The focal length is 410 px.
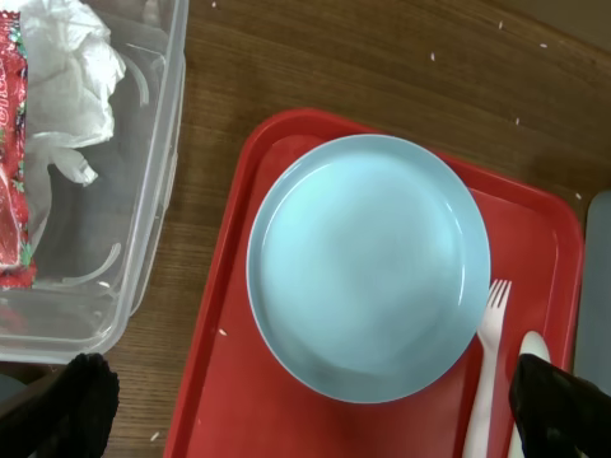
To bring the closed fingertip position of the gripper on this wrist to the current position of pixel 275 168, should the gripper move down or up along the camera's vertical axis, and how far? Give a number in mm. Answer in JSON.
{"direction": "up", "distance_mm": 76}

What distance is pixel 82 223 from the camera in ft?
0.834

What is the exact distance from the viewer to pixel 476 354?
32.4 cm

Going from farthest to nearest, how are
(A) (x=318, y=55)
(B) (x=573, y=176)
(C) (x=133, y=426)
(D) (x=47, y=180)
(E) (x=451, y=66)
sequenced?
(B) (x=573, y=176), (E) (x=451, y=66), (A) (x=318, y=55), (C) (x=133, y=426), (D) (x=47, y=180)

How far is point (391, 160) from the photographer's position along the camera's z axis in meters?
0.303

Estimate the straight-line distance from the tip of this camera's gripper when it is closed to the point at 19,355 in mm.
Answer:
191

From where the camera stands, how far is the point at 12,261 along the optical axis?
8.59 inches

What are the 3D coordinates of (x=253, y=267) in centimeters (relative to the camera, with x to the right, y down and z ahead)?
(-3.4, 2.5, 27.2)

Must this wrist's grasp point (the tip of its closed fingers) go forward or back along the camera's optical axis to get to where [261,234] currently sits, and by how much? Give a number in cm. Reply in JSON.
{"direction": "forward", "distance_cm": 18.0}

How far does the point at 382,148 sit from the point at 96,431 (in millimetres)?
253

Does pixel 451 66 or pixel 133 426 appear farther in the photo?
pixel 451 66

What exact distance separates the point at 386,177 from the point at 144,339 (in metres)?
0.200

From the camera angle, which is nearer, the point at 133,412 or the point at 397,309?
the point at 133,412

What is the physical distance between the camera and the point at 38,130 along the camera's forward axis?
0.218 m

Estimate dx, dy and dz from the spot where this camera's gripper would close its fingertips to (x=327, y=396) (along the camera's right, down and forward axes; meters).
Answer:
(0.014, 0.078, 0.180)

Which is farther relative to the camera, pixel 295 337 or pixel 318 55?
pixel 318 55

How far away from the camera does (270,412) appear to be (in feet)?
0.921

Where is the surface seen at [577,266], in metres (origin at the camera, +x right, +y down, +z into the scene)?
(0.233, 0.032, 0.347)

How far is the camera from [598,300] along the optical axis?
1.137ft

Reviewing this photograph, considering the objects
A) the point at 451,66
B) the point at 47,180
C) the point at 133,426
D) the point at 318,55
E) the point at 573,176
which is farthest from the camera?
the point at 573,176

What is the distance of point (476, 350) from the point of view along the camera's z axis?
1.065 ft

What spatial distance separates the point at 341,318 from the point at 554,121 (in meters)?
0.264

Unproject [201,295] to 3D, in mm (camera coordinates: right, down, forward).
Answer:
(-69, 44, 275)

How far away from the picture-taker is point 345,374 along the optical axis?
289 mm

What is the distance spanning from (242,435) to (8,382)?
14.3 centimetres

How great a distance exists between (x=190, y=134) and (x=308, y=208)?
0.309ft

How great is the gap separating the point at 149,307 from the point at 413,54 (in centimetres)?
27.3
